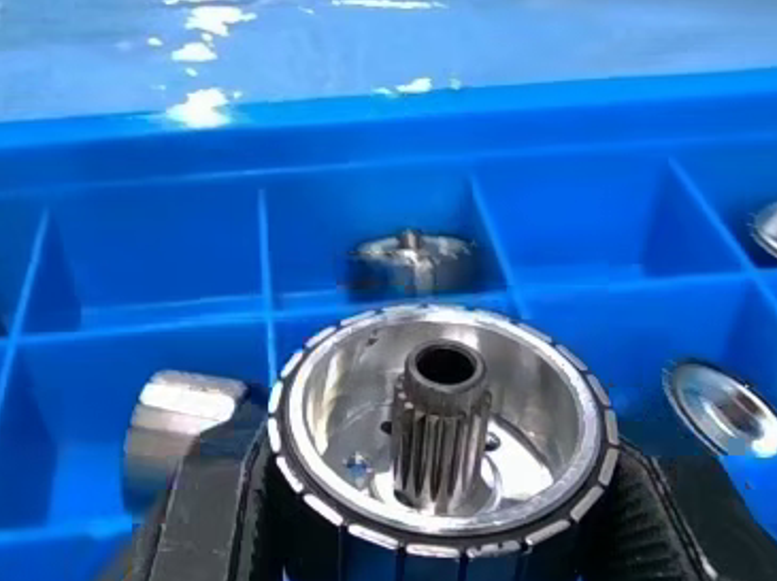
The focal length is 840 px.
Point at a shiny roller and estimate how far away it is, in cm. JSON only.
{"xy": [439, 479], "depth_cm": 8.2}
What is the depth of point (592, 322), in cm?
17.4
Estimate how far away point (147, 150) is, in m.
0.184
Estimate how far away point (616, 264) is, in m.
0.211
